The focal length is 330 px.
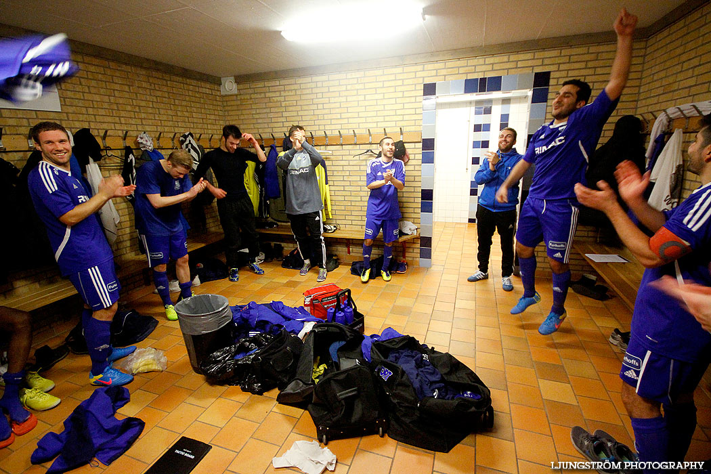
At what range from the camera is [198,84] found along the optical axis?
4.89m

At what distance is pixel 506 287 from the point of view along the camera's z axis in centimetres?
383

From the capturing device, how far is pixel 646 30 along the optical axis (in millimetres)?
3344

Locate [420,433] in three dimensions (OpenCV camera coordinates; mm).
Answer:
(369, 1119, 1864)

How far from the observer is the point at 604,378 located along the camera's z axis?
2.34 meters

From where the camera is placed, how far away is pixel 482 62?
391 cm

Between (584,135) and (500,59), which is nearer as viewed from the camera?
(584,135)

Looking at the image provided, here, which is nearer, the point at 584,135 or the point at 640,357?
the point at 640,357

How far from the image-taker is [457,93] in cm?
403

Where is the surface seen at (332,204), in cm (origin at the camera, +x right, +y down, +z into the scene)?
(-35, -50, 503)

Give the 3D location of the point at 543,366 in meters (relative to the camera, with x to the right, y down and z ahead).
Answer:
(1.44, 0.99, 2.50)

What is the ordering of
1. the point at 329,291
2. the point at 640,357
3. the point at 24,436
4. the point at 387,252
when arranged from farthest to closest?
1. the point at 387,252
2. the point at 329,291
3. the point at 24,436
4. the point at 640,357

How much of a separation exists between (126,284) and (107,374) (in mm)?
1817

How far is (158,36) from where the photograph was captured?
10.9ft

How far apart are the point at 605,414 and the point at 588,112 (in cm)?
194

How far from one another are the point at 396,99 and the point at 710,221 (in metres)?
3.72

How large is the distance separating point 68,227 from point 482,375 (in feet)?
10.1

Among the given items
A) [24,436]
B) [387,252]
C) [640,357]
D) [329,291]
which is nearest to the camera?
[640,357]

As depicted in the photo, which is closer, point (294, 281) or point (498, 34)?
point (498, 34)

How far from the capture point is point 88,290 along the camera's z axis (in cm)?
230

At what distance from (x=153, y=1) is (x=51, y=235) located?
193cm

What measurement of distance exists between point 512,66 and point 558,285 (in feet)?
8.74

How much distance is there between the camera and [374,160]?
4.10 metres
